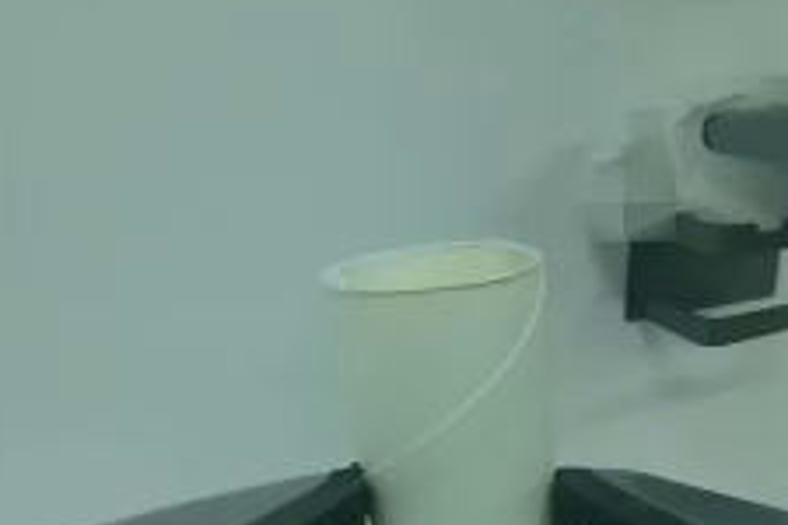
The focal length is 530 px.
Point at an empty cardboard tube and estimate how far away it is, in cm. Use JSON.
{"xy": [446, 463], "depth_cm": 9.1}
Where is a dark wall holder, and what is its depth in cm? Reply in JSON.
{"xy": [726, 278], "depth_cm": 42.3}
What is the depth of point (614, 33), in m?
0.369
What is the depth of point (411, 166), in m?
0.351
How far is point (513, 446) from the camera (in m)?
0.092
